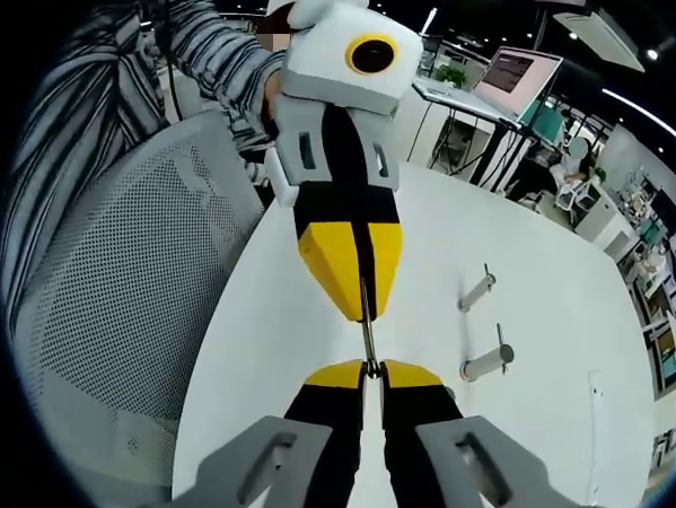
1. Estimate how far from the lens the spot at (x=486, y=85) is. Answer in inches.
19.3 inches
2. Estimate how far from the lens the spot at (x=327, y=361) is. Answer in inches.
8.1 inches
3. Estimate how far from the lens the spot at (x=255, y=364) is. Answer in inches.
7.7 inches
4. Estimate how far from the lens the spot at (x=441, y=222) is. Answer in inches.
14.2 inches
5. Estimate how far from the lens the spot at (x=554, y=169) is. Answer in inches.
56.6 inches
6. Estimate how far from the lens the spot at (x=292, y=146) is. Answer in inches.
4.4 inches
